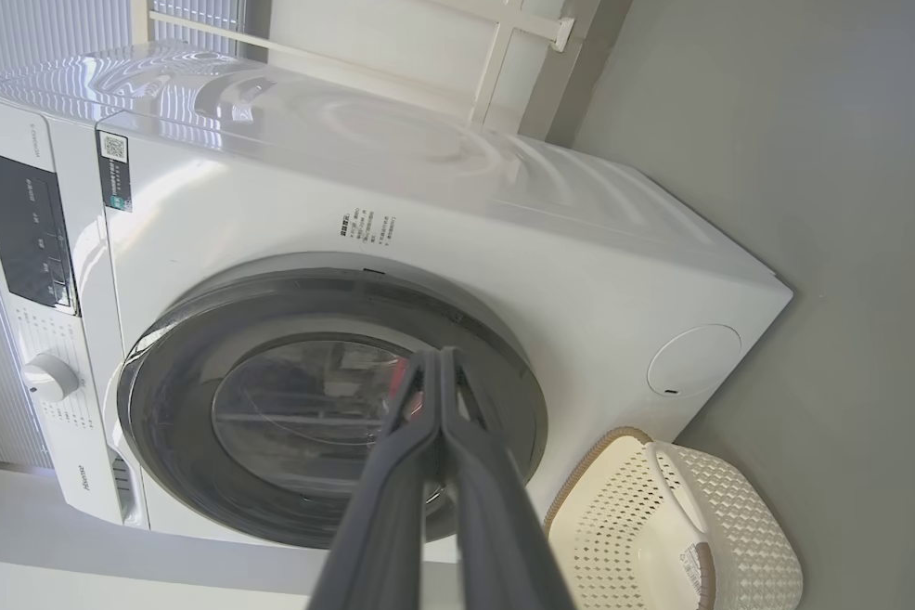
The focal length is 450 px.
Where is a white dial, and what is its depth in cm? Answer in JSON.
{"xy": [50, 376], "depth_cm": 45.8}
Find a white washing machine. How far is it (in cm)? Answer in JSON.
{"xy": [482, 225], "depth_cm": 37.7}
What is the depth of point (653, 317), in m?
0.43
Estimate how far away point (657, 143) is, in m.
0.73
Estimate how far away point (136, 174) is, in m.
0.35
